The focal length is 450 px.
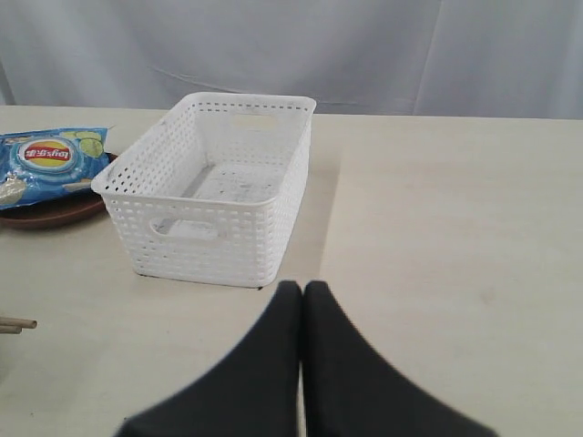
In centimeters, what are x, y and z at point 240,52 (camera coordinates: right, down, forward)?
(-11.3, -33.2, 100.9)

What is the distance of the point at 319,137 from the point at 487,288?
316mm

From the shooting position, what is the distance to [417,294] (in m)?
0.37

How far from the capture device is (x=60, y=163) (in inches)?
18.85

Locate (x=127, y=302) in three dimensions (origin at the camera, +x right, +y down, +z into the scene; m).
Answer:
(-0.134, 0.084, 0.369)

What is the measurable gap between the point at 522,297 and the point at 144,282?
1.024 feet

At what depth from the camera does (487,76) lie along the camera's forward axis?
3.077 feet

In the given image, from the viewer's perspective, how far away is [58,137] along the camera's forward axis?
50.3 centimetres

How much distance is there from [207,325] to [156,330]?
0.126 ft

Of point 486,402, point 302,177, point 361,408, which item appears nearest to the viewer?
point 361,408

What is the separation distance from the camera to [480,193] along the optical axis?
487 millimetres

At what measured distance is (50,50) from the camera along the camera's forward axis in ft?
3.40

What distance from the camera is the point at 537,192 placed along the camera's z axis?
1.591 feet

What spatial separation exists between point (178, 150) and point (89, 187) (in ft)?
0.32

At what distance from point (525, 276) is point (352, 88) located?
710 mm

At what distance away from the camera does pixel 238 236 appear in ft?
1.13

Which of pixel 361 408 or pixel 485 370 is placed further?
pixel 485 370

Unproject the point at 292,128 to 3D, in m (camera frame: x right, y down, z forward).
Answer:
(0.002, -0.082, 0.510)

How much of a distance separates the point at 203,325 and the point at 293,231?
0.443 ft

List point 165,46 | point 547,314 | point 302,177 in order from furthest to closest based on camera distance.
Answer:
point 165,46 > point 302,177 > point 547,314

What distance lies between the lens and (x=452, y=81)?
95.9cm

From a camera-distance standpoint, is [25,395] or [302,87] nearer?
[25,395]

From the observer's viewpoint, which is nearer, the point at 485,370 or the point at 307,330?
the point at 307,330
